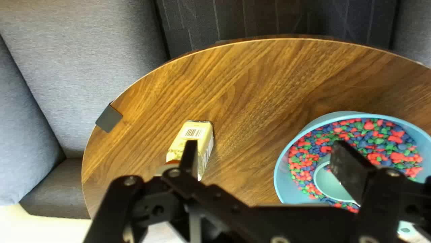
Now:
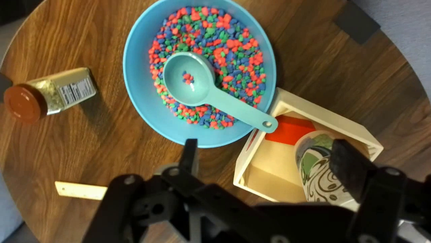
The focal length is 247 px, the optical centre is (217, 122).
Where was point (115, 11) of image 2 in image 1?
[263, 82]
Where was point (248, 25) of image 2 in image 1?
[423, 147]
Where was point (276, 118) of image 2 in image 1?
hidden
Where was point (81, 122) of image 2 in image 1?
hidden
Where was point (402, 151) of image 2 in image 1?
out of view
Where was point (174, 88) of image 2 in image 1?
[319, 178]
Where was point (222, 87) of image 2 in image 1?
hidden
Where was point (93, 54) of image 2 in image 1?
[221, 112]
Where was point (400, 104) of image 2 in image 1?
out of view
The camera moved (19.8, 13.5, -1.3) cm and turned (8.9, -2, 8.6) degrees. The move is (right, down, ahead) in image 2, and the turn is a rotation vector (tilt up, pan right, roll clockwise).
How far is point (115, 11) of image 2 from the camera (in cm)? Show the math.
Match in image 1: (263, 82)
Lens distortion: small
Without the rotation = (263, 82) rotated by (-8.9, 2, -8.6) degrees = (268, 113)
Parallax in x = 268 - 115 = 153 px
Pixels from centre = 268 - 217 = 51 px
Depth = (focal length * move right - pixels from centre * move ahead) / parallax = (247 * 19.8 - 51 * (-1.3)) / 153 = (4890.6 - (-66.3)) / 153 = 4956.9 / 153 = 32.4 cm
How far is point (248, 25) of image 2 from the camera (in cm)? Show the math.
Match in image 1: (423, 147)
Lens distortion: small
Without the rotation = (423, 147) rotated by (-8.9, 2, -8.6) degrees = (447, 154)
Parallax in x = 447 - 248 = 199 px
Pixels from centre = 447 - 217 = 230 px
Depth = (focal length * move right - pixels from centre * move ahead) / parallax = (247 * 19.8 - 230 * (-1.3)) / 199 = (4890.6 - (-299)) / 199 = 5189.6 / 199 = 26.1 cm
